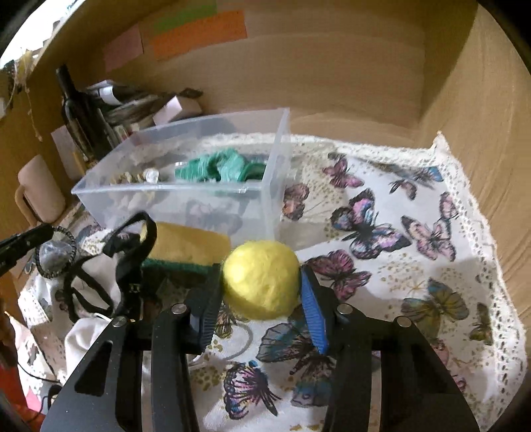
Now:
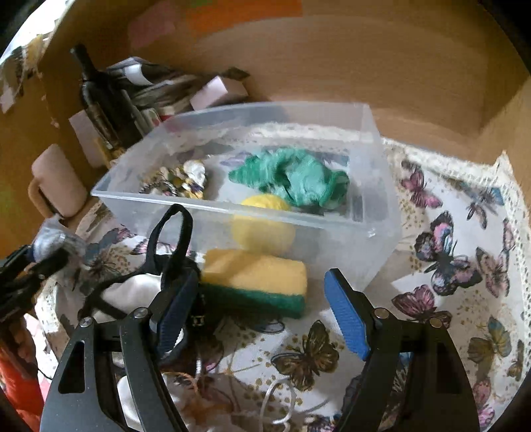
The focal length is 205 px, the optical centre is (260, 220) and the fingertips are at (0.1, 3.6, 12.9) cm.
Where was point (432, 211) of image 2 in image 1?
[353, 189]
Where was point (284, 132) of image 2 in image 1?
[230, 141]
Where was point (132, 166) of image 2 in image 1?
[103, 175]
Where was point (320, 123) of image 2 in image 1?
[260, 130]
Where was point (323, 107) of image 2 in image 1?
[252, 114]
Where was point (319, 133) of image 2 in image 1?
[259, 140]
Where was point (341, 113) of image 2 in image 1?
[268, 118]
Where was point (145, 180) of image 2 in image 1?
[113, 182]
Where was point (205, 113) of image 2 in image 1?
[164, 127]
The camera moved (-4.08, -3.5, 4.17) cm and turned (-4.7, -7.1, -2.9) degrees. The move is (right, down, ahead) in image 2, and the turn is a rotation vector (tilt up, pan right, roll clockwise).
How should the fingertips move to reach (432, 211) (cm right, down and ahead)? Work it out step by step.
Same point in image 1: (353, 189)
Lens distortion: too large to triangulate
Estimated depth ~ 14.8 cm
Right of the camera ~ 16.9 cm
Down from the camera ~ -0.9 cm
From the fingertips = (right, down, depth) - fingertips = (16.9, -0.9, 14.8) - (0.1, 3.6, 12.9) = (16.8, -4.5, 1.9) cm
Is that point where the fingertips would close? no
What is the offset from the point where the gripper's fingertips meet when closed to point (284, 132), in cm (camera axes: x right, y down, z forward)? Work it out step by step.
Same point in image 1: (230, 141)
Lens distortion: too large to triangulate
Estimated depth ~ 27.1 cm
Right of the camera ~ 3.4 cm
Down from the camera ~ -12.4 cm
From the fingertips = (right, down, depth) - fingertips = (3.4, -12.4, 27.1) - (0.1, 3.6, 12.9) = (3.3, -16.0, 14.2) cm
Is that point where the fingertips would close? no
